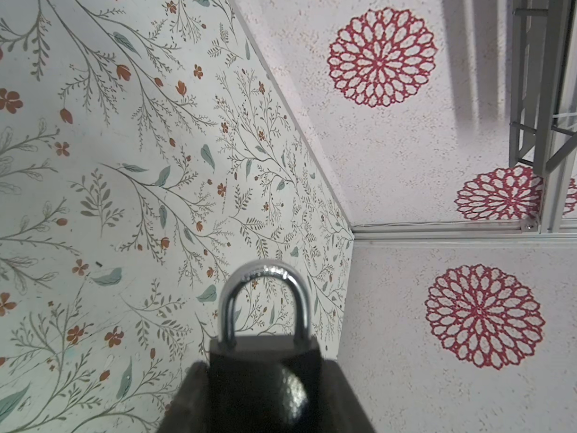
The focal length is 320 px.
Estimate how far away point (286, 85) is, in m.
0.606
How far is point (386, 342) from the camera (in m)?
0.727
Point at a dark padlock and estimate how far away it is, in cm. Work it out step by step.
Pixel: (263, 369)
Edge pixels: (209, 359), (321, 359)
Size in the image = 321 - 209 = 112 px
Actual size ≈ 3.1 cm
Depth = focal length · actual size / size in the image = 320 · 3.1 / 112 = 8.9 cm
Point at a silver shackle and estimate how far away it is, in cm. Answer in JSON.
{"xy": [272, 269], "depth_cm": 9.2}
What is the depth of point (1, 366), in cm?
21.8
